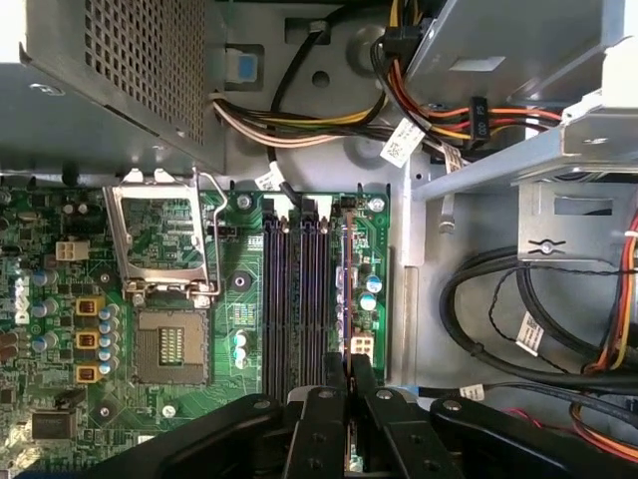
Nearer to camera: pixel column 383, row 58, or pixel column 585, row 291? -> pixel column 383, row 58
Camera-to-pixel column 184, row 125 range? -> 0.160 m
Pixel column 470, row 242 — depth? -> 0.231 m
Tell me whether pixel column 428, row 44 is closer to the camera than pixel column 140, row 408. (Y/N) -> Y
